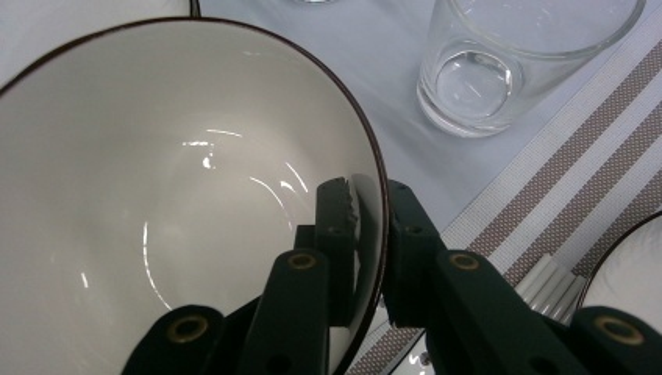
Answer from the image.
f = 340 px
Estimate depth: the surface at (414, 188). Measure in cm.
Looks like 19.5 cm.
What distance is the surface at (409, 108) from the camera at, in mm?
Somewhere near 209 mm.
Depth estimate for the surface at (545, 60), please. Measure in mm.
About 121 mm.
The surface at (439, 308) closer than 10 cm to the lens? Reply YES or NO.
YES.
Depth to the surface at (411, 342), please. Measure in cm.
Roughly 17.4 cm.
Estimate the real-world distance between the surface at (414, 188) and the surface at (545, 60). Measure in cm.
Looks like 9.2 cm.
